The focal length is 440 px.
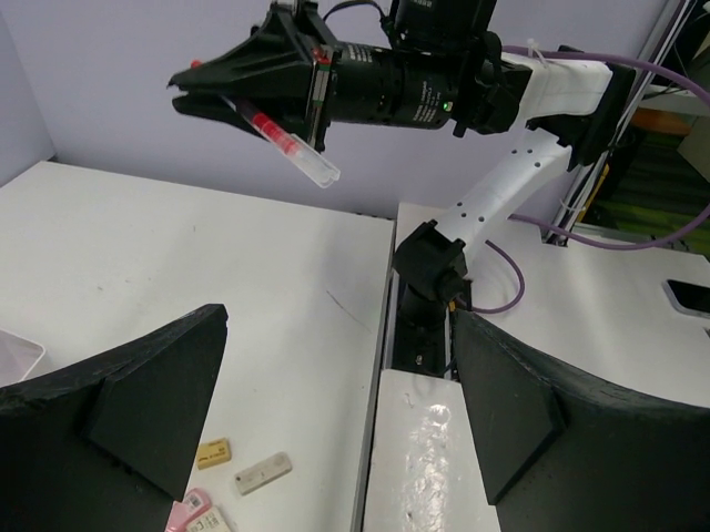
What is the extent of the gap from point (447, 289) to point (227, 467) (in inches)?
12.25

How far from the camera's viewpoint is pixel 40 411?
0.063 meters

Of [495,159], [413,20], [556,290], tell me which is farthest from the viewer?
[495,159]

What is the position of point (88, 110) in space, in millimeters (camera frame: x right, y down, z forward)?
(-495, -297, 800)

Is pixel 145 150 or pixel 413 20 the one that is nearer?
pixel 413 20

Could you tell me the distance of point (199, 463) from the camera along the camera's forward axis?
438mm

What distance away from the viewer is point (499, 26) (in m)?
0.615

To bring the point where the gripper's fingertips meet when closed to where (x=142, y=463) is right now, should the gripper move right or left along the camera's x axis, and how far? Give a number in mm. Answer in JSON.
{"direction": "left", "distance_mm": 40}

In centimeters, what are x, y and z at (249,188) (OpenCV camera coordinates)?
(-21.0, -16.1, 86.4)

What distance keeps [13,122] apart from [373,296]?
0.713 meters

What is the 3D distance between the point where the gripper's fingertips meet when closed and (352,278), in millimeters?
536

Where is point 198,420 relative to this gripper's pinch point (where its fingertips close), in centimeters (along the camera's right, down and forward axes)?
(-3.9, 2.7, -2.4)

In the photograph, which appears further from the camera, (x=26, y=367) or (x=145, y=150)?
(x=145, y=150)

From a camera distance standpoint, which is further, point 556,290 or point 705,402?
point 556,290

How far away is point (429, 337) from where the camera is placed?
59.4cm

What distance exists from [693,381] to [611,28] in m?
0.505

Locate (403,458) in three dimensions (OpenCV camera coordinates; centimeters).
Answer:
(5.2, 20.5, 47.2)

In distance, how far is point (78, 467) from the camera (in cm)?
7.2

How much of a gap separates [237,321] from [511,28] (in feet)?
1.858

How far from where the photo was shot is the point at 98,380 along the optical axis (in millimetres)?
81

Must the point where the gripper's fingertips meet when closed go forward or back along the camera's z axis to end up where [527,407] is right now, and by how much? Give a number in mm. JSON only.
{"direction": "back", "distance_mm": 64}

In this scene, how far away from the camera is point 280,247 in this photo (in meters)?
0.722

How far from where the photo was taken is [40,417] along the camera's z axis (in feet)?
0.206

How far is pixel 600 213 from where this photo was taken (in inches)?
99.24

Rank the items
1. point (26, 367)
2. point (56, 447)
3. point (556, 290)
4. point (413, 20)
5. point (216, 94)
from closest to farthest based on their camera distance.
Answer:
point (56, 447), point (216, 94), point (413, 20), point (26, 367), point (556, 290)

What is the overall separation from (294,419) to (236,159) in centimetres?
52.7

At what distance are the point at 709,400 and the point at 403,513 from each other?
1.505 ft
